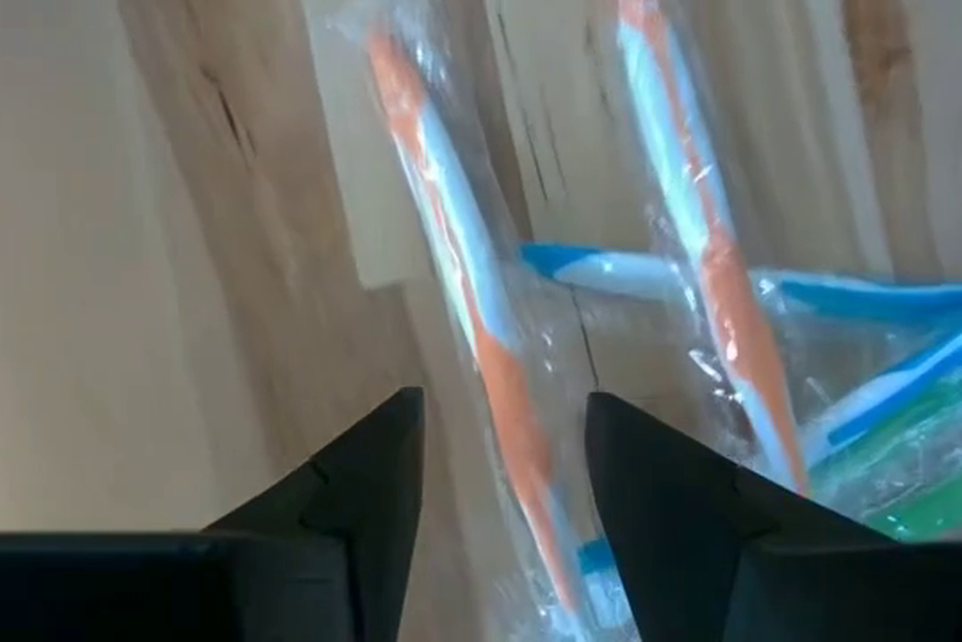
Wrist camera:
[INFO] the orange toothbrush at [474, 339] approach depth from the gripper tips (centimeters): 3.4
